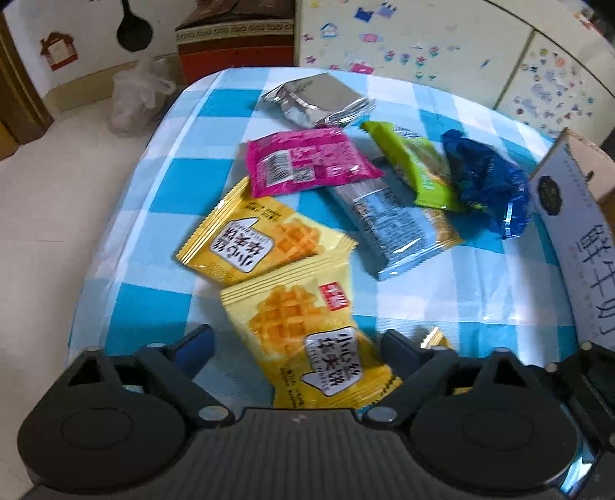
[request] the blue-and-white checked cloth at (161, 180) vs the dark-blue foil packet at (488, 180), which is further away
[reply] The blue-and-white checked cloth
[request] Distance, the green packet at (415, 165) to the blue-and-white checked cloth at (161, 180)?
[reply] Approximately 18.3 cm
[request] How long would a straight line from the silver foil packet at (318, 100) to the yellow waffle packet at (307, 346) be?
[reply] Approximately 18.5 cm
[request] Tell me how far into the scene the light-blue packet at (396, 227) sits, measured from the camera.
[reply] Approximately 16.4 cm
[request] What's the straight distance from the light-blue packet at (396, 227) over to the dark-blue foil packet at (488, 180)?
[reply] Approximately 7.4 cm
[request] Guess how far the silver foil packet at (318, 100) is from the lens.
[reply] Approximately 20.3 cm
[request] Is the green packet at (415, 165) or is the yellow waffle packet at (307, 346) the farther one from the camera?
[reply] The green packet
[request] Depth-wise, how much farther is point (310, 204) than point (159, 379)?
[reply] Approximately 11.8 cm
